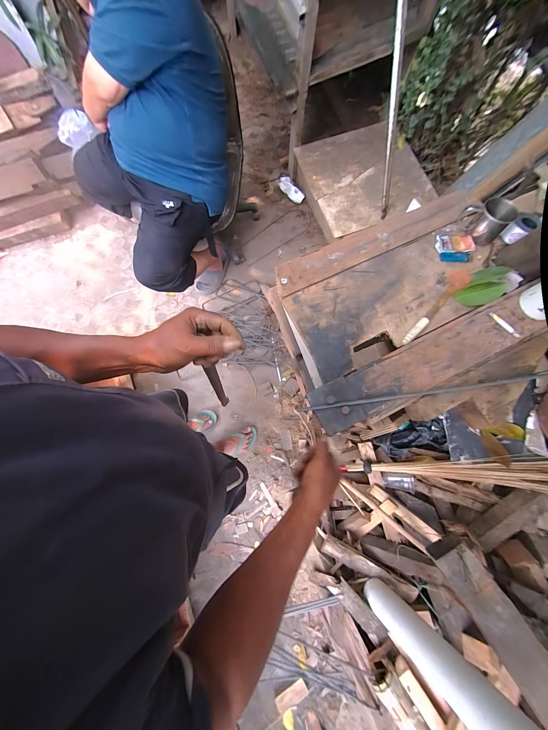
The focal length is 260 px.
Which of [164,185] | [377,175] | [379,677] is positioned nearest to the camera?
[379,677]

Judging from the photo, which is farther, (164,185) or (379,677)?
(164,185)

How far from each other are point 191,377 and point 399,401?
1116 millimetres

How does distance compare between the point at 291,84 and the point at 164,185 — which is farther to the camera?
the point at 291,84

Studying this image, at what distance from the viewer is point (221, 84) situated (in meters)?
0.852

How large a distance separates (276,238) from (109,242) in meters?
1.032

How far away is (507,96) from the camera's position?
1210mm

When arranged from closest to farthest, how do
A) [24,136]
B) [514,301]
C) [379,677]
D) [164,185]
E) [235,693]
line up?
[235,693] < [514,301] < [379,677] < [164,185] < [24,136]

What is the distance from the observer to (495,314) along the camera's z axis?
59.3 cm

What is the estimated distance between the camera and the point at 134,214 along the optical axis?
47.68 inches

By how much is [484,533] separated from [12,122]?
121.67 inches

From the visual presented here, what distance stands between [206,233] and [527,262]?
1062 mm

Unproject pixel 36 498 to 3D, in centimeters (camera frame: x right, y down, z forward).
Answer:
(-16.0, 9.0, 17.5)

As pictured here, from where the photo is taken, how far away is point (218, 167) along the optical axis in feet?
3.210

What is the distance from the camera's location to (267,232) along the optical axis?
1553 millimetres

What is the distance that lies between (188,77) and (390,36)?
88.8 centimetres

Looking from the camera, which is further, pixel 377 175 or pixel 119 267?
pixel 119 267

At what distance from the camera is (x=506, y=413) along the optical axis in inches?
21.20

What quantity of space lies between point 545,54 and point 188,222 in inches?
50.07

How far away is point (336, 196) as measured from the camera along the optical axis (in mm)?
1343

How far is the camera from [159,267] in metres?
1.054

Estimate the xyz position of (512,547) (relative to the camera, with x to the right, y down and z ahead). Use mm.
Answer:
(680, 522, 743)

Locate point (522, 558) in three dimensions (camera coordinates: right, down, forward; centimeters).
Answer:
(68.1, 53.1, 71.5)
